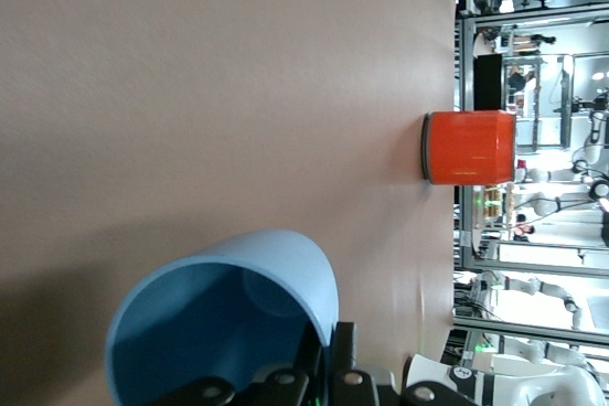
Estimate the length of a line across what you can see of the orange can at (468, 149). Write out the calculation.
True span: about 17.1 cm
Endpoints: (468, 111), (468, 184)
Span in pixels = 184 - 111 = 73 px
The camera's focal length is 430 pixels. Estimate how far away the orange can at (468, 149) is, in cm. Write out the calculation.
Distance from the camera = focal length * true span / span in pixels = 430 * 17.1 / 73 = 100.7 cm
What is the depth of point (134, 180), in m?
0.258
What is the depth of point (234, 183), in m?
0.351
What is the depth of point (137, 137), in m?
0.260
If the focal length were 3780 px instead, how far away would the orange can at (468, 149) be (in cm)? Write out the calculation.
Distance from the camera = focal length * true span / span in pixels = 3780 * 17.1 / 73 = 885.5 cm
